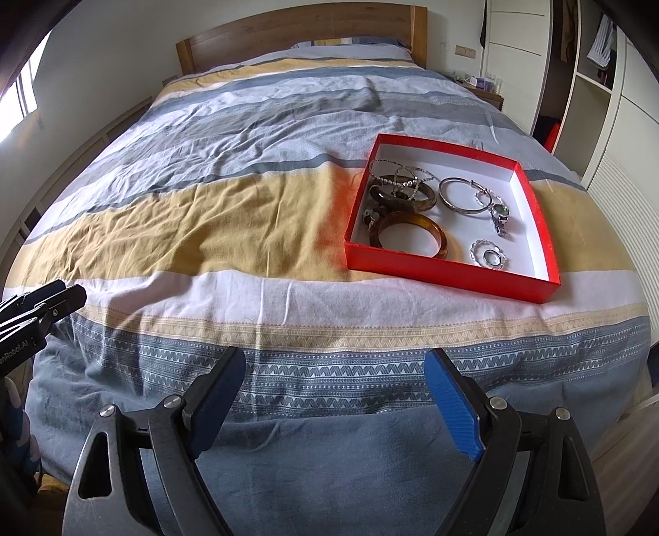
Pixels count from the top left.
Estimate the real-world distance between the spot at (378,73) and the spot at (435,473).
Around 1.20 m
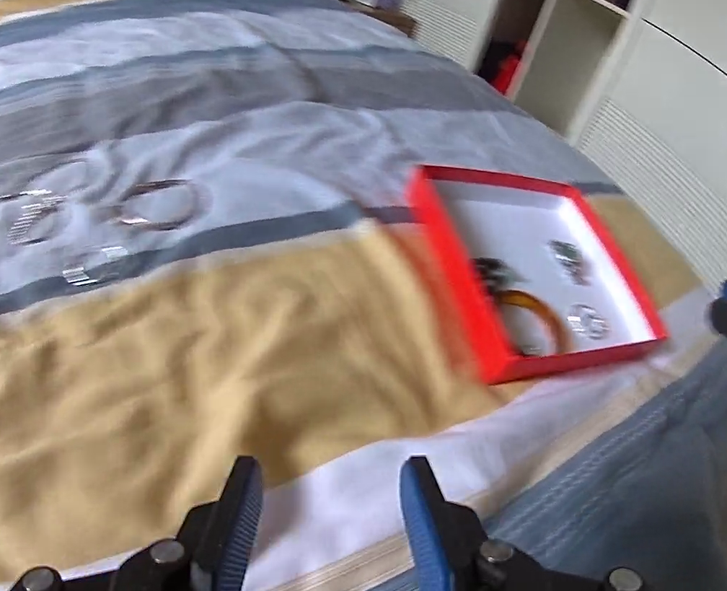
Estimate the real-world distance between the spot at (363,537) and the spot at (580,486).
Around 0.16 m
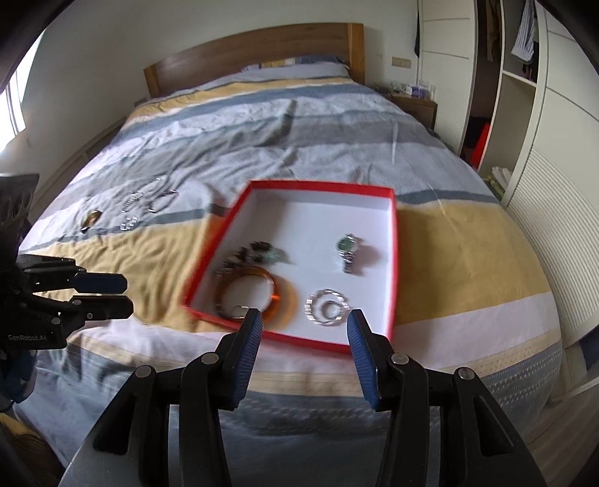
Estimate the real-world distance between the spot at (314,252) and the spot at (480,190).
Around 0.33 m
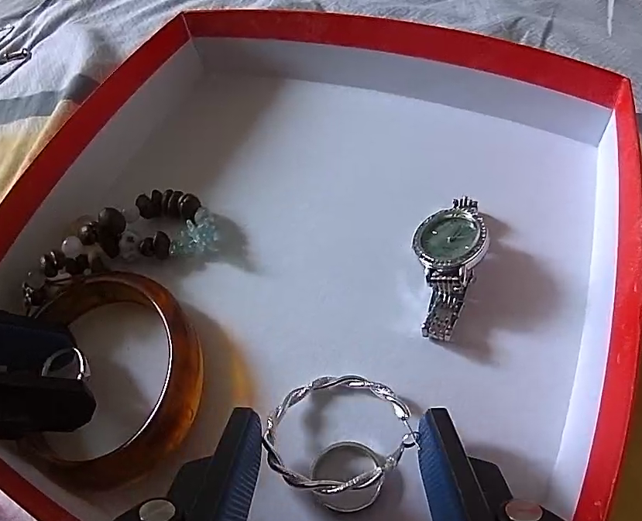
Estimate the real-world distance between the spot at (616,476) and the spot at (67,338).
Around 0.16 m
